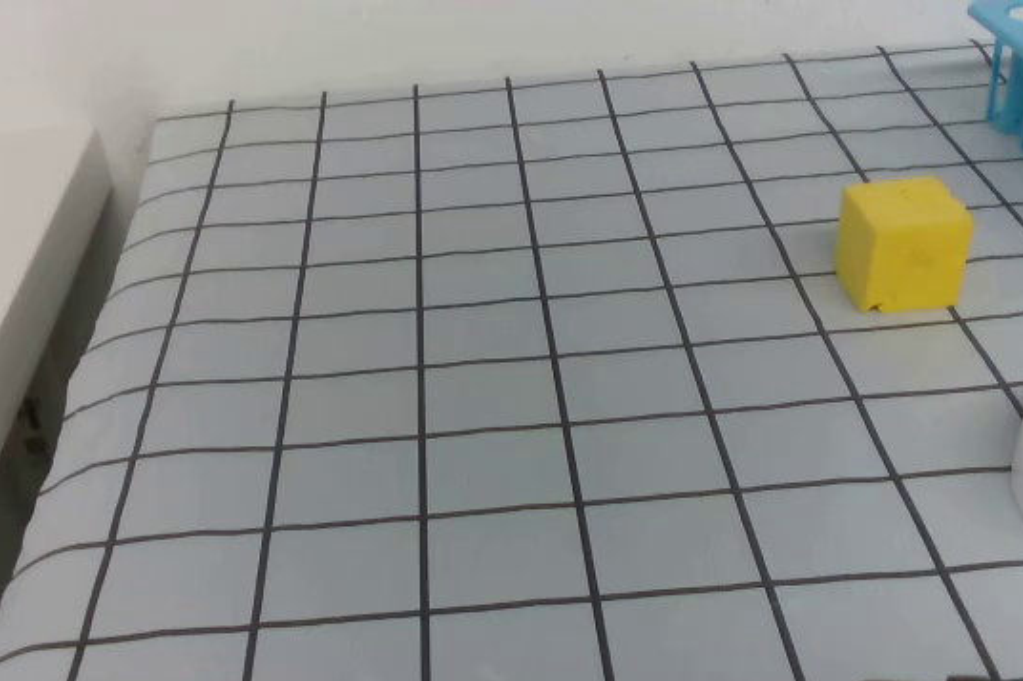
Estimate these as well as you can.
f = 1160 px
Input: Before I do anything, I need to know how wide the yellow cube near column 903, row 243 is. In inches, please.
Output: 2.0 inches
